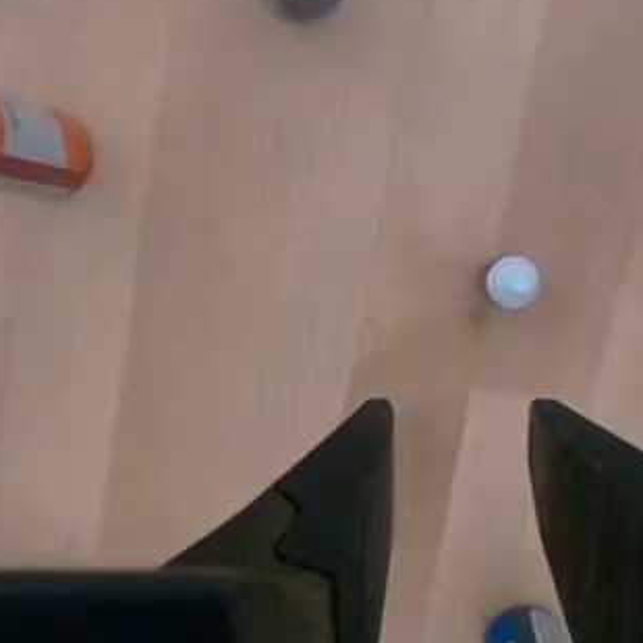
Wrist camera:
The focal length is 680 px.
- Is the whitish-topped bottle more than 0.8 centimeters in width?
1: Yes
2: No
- 1
